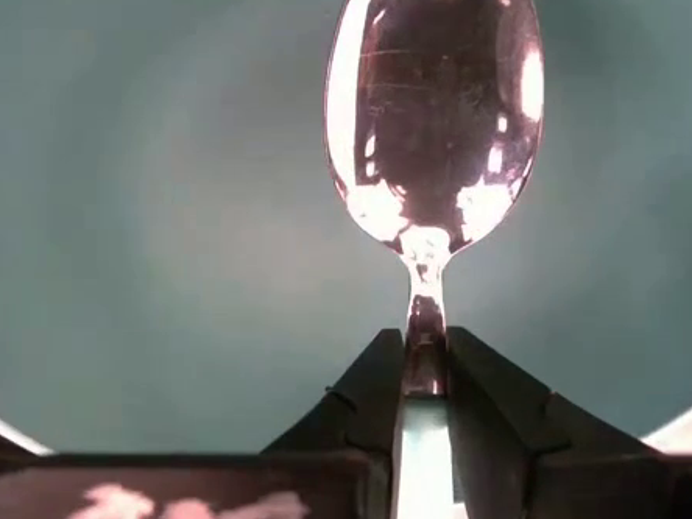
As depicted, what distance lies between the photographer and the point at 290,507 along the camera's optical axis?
0.036 meters

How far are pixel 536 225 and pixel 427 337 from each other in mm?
93

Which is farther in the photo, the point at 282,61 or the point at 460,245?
the point at 282,61

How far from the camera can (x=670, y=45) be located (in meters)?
0.128

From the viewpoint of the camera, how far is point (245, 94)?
0.504 ft

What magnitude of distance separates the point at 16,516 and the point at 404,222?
77 mm

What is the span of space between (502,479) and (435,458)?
2.7 centimetres

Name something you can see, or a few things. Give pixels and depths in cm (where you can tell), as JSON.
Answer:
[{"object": "spoon", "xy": [434, 111], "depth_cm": 9.4}, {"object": "bowl", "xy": [108, 214]}]

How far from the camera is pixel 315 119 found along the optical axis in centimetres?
16.0

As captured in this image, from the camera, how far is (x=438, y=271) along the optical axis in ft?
0.331

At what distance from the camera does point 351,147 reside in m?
0.098

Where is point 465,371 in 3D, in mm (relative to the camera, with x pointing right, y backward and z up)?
(20, -83, -19)

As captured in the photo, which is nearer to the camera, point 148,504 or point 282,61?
point 148,504

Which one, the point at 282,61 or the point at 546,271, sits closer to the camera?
the point at 282,61

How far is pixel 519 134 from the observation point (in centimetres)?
9.4

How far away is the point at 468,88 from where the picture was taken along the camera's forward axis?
9.3cm

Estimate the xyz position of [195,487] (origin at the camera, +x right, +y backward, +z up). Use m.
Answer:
(-0.010, -0.036, -0.016)
